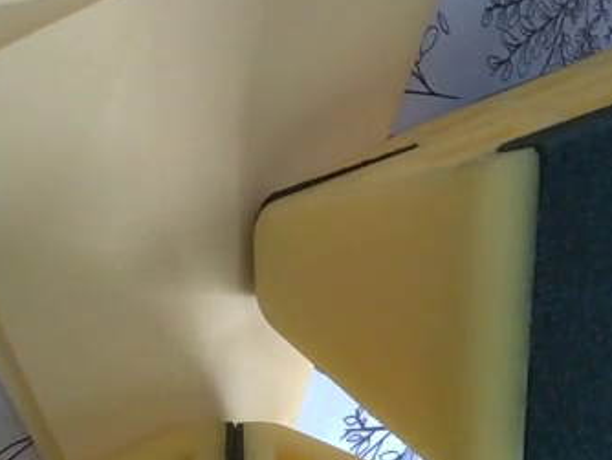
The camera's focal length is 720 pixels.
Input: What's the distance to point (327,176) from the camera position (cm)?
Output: Looks like 9 cm.
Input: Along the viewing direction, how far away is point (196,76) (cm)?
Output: Depth: 8 cm.
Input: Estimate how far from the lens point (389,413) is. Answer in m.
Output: About 0.08 m.
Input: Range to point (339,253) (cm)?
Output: It's about 8 cm away.
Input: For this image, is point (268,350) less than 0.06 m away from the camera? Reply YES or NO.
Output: NO.
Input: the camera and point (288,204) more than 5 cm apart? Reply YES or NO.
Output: YES.
